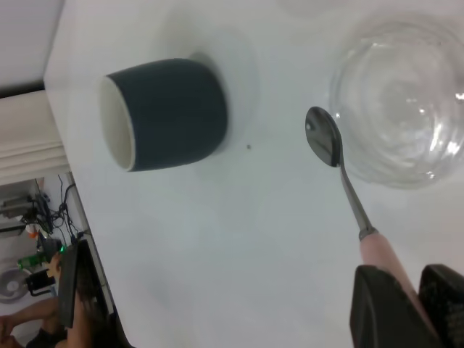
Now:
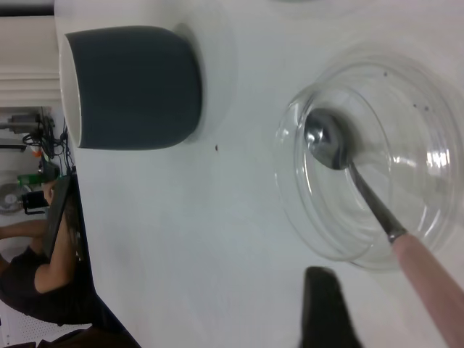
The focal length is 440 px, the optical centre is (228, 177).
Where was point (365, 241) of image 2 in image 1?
[407, 172]
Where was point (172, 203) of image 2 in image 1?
[209, 216]
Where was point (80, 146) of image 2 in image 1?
[131, 168]
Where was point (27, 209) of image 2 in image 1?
[33, 291]
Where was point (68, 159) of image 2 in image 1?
[71, 227]
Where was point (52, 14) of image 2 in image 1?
[43, 88]
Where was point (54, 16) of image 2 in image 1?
[45, 90]
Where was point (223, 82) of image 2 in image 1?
[246, 89]
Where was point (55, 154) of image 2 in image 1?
[55, 227]
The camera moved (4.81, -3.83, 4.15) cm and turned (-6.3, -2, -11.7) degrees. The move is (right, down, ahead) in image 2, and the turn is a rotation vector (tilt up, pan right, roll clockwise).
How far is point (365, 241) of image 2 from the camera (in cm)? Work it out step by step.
Match in image 1: (407, 172)
Lens distortion: small
Corrected for the turn = (407, 172) rotated by (6.3, 2, 11.7) degrees = (428, 162)
Shift in y = 162 - 241 = -79 px
Pixels from centre = 162 - 177 = -15 px
Depth = (focal length * move down - pixels from centre * move ahead) / shift = (440 * (-3.83) - (-15) * 4.15) / (-79) = (-1685.2 - (-62.25)) / (-79) = -1622.95 / (-79) = 20.5 cm
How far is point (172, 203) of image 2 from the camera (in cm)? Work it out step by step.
Match in image 1: (209, 216)
Lens distortion: small
Corrected for the turn = (209, 216) rotated by (6.3, 2, 11.7) degrees = (222, 165)
Shift in x = 222 - 172 = 50 px
Pixels from centre = 222 - 228 = -6 px
Depth = (focal length * move right - pixels from centre * move ahead) / shift = (440 * 4.81 - (-6) * 4.15) / 50 = (2116.4 - (-24.9)) / 50 = 2141.3 / 50 = 42.8 cm
